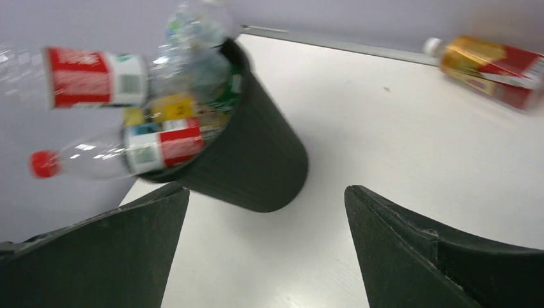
A box must be placed so both the bottle at pixel <499, 68> and the red cap at pixel <44, 158> are to its right in the image. Which one should it sit just beside, the bottle at pixel <499, 68> or the red cap at pixel <44, 158>? the red cap
If you stuck a marker halfway between the red cap at pixel <44, 158> and the bottle at pixel <499, 68>, which side of the marker would the red cap at pixel <44, 158> be on, left or right? left
If a gradient fades the image to black at its bottom edge, which of the bottle at pixel <499, 68> or the red cap at pixel <44, 158> would be dimmed more? the red cap
Printing this photo line by line beginning at the top, would the bottle at pixel <499, 68> start printing later than the red cap at pixel <44, 158>? no
